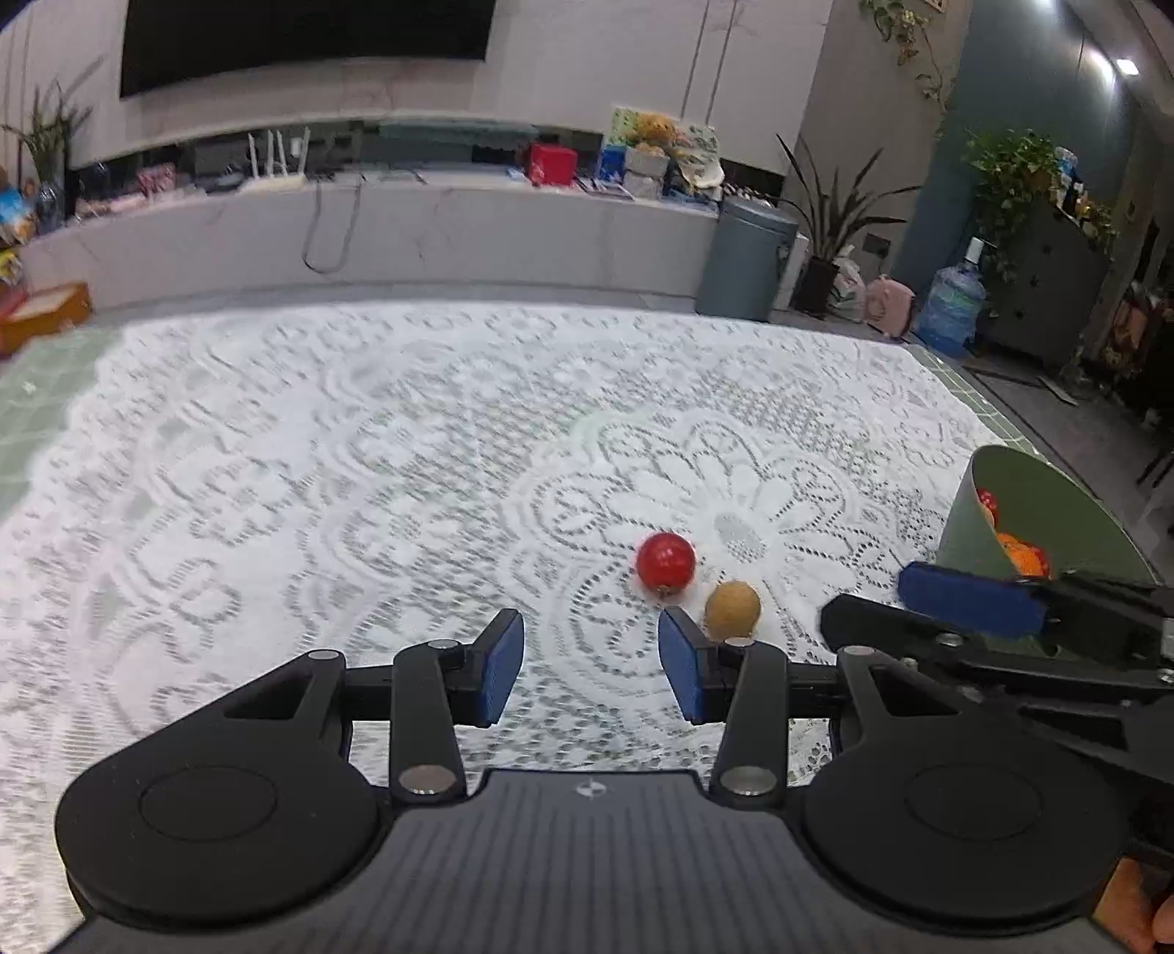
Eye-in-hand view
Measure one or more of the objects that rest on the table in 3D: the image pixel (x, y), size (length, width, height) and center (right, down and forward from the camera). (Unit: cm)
- red cherry tomato: [665, 562], [2.6, 2.2, 2.3], [3.6, 4.4, 25.2] cm

